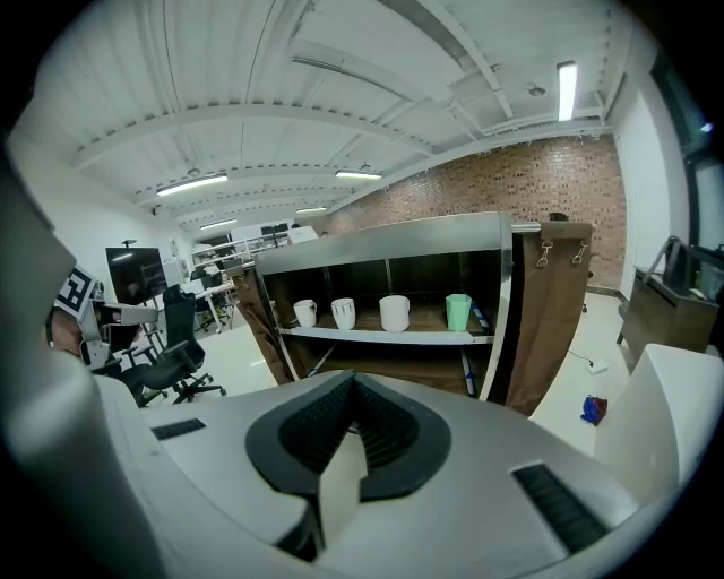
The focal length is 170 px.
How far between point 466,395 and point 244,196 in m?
5.337

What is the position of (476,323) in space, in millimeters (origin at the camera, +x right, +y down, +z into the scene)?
(357, 104, 445)

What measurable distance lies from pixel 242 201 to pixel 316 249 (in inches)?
187.96

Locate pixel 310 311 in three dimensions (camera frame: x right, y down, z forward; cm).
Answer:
(-17.1, 8.2, 60.8)

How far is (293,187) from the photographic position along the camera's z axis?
13.479ft

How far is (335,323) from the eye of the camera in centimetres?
62.6

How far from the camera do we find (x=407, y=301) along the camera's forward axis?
1.637ft

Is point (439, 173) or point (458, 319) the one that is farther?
point (439, 173)

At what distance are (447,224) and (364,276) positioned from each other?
606mm

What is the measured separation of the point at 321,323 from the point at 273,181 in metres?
4.292

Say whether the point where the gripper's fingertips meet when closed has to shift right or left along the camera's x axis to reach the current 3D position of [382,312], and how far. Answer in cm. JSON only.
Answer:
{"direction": "right", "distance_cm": 8.4}

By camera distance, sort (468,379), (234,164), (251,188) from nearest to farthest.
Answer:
(468,379)
(234,164)
(251,188)

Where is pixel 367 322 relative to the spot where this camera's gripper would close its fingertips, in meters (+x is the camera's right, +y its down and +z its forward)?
(0.040, 0.065, 0.483)

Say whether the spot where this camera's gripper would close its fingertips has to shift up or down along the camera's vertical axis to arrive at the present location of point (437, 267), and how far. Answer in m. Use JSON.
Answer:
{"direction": "up", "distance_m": 0.156}

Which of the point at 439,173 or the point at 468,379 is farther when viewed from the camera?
the point at 439,173

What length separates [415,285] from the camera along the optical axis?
2.706 ft

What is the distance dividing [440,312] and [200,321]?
4.147m

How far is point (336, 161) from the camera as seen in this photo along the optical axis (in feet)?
10.374

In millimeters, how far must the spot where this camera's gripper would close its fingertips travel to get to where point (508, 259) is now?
404

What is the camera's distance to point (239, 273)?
0.626m

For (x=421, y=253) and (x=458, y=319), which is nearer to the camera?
(x=421, y=253)

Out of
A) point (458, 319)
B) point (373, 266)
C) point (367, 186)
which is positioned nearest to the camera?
point (458, 319)

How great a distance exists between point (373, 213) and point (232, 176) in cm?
372.2

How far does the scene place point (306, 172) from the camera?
318.9cm

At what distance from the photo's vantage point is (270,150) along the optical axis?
87.48 inches

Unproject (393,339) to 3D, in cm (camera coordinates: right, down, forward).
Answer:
(10.8, 15.4, 50.0)

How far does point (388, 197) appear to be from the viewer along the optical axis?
4262 mm
